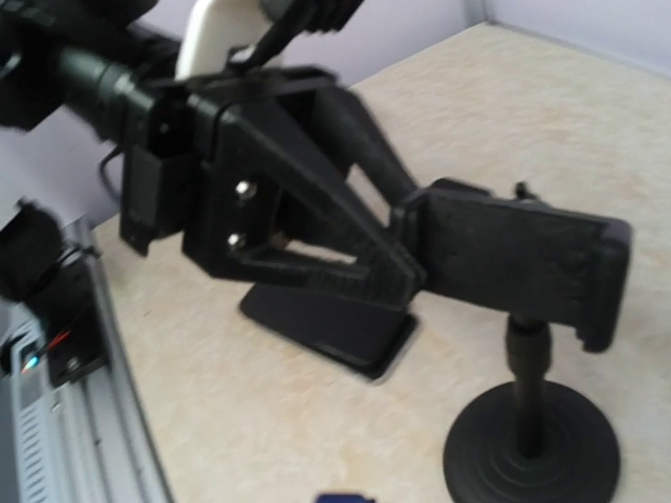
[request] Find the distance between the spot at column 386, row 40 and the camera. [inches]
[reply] I'd estimate 32.9 in.
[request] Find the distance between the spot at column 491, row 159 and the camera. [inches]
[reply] I'd estimate 22.1 in.
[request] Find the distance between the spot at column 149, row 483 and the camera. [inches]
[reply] I'd estimate 15.2 in.
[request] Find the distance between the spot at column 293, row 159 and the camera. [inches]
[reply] I'd estimate 6.4 in.
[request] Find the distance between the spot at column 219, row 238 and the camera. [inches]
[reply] I'd estimate 7.3 in.
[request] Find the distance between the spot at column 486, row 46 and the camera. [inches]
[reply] I'd estimate 30.3 in.
